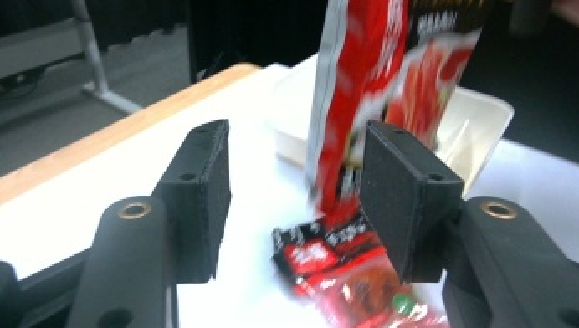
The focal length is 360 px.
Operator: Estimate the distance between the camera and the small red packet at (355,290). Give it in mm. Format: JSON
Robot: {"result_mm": 291}
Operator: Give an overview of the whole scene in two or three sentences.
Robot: Two dark gripper fingers extend over a white table with a wood-coloured edge. Red packaging stands upright near the fingers, another red and black packet lies on the table, and a white container sits behind them. The background is dark, with a grey floor and a metal leg visible at the upper left.
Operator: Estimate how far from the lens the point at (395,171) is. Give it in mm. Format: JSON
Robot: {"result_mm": 90}
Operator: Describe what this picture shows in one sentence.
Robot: A black two-fingered gripper reaches over a white table with shiny red packaging and a white container on it.
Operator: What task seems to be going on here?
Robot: Picking up packaged items
